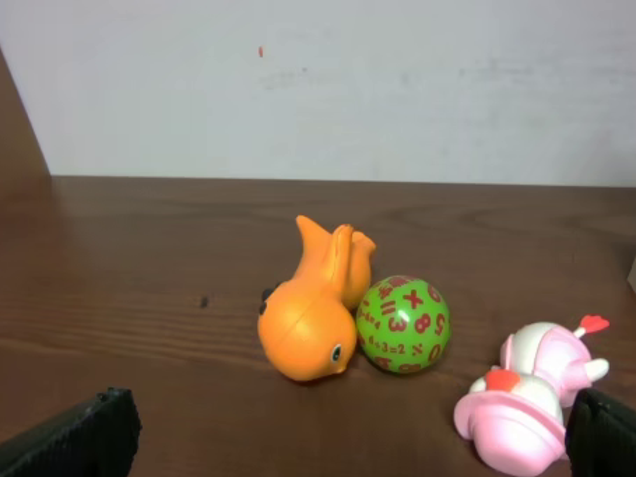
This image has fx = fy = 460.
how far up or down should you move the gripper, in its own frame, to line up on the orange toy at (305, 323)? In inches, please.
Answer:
Down by 3.9 in
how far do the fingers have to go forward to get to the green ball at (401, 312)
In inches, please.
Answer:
7.0 in
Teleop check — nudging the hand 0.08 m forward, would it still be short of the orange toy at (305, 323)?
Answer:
Yep
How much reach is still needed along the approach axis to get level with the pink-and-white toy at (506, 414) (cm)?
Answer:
11.0 cm
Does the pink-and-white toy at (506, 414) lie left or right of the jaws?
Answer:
Right
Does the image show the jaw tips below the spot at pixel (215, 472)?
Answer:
Nope
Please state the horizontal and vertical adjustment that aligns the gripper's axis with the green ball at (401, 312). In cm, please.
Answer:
Right by 3.7 cm, then down by 9.3 cm
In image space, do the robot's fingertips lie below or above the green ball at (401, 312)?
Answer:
Below
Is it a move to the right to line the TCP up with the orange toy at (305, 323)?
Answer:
Nope
